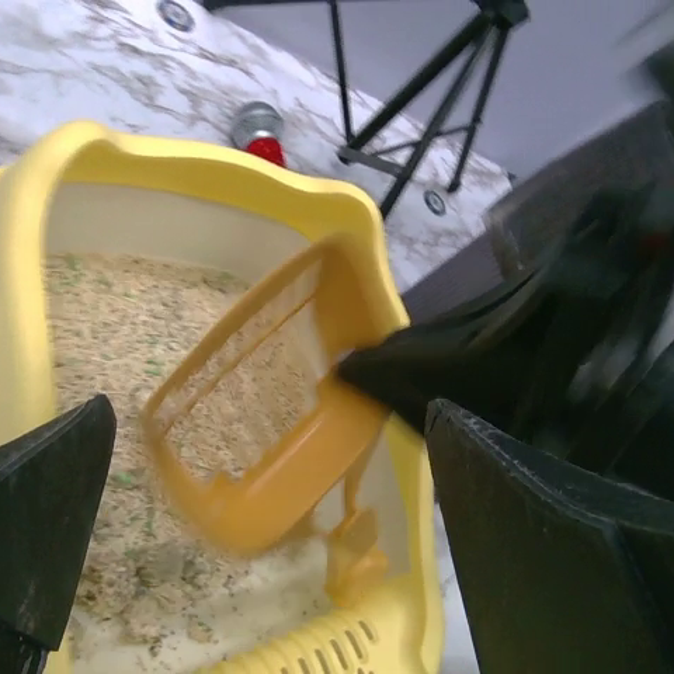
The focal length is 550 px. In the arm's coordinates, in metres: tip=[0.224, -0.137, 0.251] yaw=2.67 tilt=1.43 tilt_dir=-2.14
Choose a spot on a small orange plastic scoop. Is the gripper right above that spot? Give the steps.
Small orange plastic scoop: pixel (252, 497)
Going straight down, the gripper lands at: (43, 542)
Error right in the picture ≈ 0.039 m
Error up in the picture ≈ -0.002 m
Picture right, in the arm's axes = (cos(yaw), sin(yaw)) = (cos(2.67), sin(2.67)) = (-0.891, 0.454)
Picture up, in the arm's axes = (-sin(yaw), cos(yaw)) = (-0.454, -0.891)
Move = error right * picture right + error up * picture up = 0.039 * (-0.891, 0.454) + (-0.002) * (-0.454, -0.891) = (-0.034, 0.019) m
Goal = tip + move = (0.224, -0.137) + (-0.034, 0.019) = (0.190, -0.118) m
Length of the move = sqrt((-0.034)^2 + 0.019^2) = 0.039 m
Lined up (within 0.02 m)? 0.039 >= 0.02, so no
